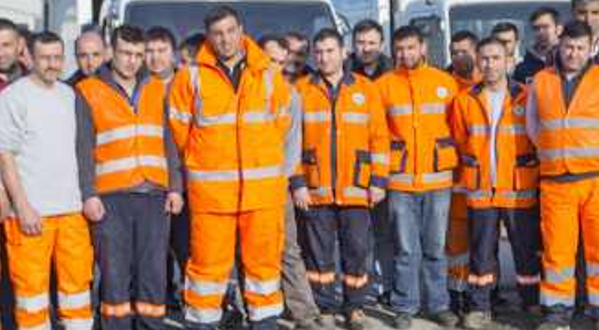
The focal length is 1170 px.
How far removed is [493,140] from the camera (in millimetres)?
7371

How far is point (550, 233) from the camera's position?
7070mm

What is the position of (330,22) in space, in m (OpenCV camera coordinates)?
(0.28, -1.25, 10.38)

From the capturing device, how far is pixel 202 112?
6.91 meters

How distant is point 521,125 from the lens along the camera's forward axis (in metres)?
7.36

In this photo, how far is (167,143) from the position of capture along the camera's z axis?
7021mm

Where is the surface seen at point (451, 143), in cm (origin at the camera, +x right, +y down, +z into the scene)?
(100, -14, 767)

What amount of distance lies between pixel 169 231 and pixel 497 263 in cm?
208

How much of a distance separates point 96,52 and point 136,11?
250 cm

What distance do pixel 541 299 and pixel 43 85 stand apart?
3203mm

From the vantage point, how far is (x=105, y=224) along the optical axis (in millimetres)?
6951

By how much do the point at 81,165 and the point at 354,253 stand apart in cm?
183

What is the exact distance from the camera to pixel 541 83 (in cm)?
716

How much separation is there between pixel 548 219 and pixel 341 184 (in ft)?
4.45

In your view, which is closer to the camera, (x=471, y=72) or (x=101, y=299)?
(x=101, y=299)

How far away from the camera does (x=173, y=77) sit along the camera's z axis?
720 centimetres

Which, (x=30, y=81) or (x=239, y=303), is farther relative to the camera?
(x=239, y=303)

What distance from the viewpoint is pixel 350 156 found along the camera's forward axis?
758 centimetres

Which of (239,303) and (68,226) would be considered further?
(239,303)

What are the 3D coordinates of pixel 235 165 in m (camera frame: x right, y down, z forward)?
(-0.36, 0.00, 6.88)

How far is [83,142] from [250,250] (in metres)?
1.13
